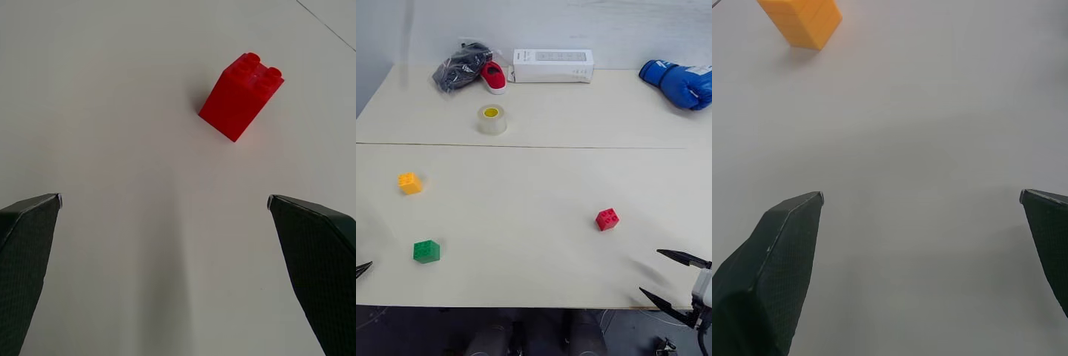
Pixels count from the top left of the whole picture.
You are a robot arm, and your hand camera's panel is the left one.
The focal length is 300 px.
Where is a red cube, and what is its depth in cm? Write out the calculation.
Position in the image: (240, 95)
Edges: (213, 126), (262, 65)
Size in the image = √((262 - 213)² + (126 - 65)²) = 78 px
Actual size ≈ 4.8 cm
Distance = focal length × actual size / size in the image = 300 × 4.8 / 78 = 18.5 cm
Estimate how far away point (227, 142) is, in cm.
19.6
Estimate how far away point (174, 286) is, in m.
0.140
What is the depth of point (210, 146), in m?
0.190
